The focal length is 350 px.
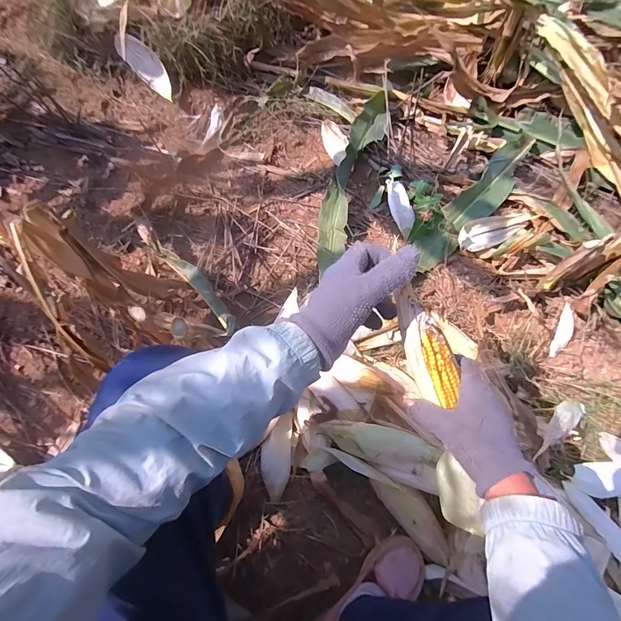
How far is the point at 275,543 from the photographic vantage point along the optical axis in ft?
1.997

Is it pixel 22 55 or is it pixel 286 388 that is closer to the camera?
pixel 286 388

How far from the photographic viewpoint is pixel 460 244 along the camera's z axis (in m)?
0.896

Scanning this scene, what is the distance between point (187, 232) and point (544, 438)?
0.859 meters

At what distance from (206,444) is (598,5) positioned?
1792 mm

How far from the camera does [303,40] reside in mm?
1111

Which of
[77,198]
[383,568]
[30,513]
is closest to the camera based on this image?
[30,513]

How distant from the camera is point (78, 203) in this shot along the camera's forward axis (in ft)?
2.920

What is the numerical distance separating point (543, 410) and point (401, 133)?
2.701 ft

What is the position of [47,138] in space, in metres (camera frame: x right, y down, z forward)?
(-0.719, -0.469, 0.954)

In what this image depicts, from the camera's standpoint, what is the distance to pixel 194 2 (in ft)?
3.107

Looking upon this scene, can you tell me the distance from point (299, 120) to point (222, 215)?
38.3 centimetres

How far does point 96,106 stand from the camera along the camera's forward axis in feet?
3.410

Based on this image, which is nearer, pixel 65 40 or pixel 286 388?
pixel 286 388

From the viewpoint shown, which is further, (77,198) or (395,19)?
(395,19)

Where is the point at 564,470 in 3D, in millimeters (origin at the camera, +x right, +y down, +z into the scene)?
(464, 292, 639)

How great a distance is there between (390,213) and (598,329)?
1.909ft

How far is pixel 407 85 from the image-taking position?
1.141m

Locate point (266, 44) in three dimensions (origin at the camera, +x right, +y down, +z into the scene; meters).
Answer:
(-0.138, -0.827, 1.088)

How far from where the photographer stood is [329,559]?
59.8cm

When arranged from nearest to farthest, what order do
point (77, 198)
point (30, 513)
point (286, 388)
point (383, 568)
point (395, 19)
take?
point (30, 513) → point (286, 388) → point (383, 568) → point (77, 198) → point (395, 19)

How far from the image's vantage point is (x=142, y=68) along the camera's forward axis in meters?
0.983

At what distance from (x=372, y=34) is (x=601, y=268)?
97.5cm
